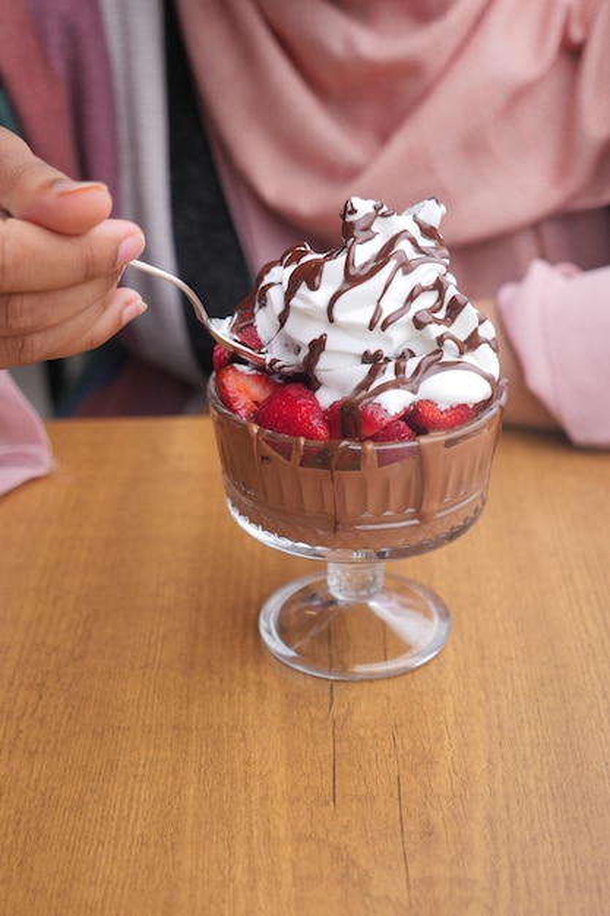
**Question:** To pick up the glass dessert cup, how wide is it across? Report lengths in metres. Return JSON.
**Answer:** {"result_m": 0.090}

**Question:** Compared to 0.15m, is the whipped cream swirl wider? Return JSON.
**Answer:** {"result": false}

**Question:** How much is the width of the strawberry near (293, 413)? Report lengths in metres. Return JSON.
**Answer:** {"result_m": 0.024}

